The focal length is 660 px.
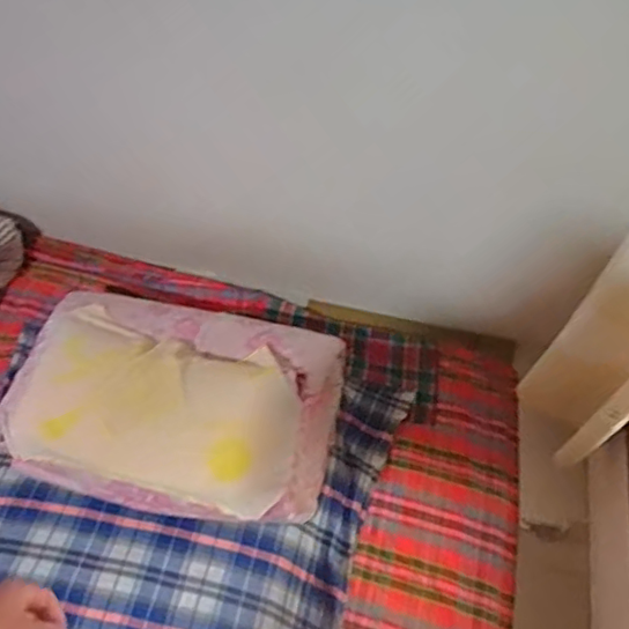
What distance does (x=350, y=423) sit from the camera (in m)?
1.657

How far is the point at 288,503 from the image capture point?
1.402m

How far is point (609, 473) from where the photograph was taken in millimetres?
1505

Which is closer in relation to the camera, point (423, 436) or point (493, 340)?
point (423, 436)

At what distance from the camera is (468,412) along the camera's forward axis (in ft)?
5.500

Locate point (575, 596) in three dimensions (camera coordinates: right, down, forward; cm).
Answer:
(56.2, 60.6, 148.3)

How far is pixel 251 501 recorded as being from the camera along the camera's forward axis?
4.376ft

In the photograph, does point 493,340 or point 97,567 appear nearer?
point 97,567

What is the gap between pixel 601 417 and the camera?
4.264ft

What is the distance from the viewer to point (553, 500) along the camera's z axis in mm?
1561

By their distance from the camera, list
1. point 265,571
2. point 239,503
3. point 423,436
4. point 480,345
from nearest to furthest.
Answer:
1. point 239,503
2. point 265,571
3. point 423,436
4. point 480,345

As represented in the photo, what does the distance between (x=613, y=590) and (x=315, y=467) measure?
0.673 m

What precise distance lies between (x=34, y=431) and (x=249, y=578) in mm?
573

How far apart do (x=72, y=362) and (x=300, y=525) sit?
0.631 m

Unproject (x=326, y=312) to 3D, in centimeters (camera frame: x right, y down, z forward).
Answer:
(3.3, -0.6, 188.0)

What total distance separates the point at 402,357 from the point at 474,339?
0.229m

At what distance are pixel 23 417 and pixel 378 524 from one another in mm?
829

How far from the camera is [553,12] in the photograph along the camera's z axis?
5.177 ft

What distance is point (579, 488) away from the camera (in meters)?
1.531

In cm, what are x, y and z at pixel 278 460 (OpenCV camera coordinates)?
(-7.5, 29.6, 136.3)

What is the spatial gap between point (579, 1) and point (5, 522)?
181.7 centimetres

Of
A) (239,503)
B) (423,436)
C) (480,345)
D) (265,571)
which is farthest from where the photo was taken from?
(480,345)
